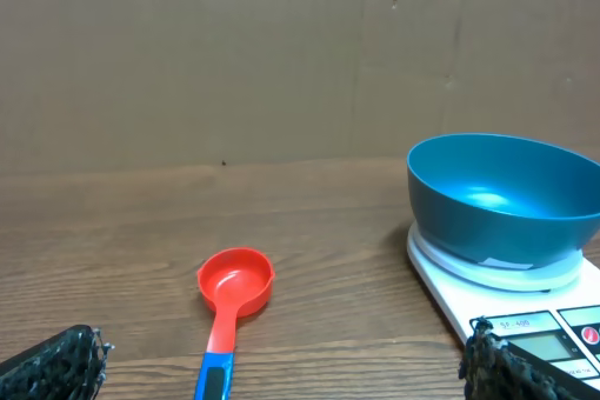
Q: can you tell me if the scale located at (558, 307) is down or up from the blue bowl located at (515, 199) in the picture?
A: Down.
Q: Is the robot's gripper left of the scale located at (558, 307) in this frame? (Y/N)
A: Y.
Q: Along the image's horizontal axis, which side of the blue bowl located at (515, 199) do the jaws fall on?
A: Left.
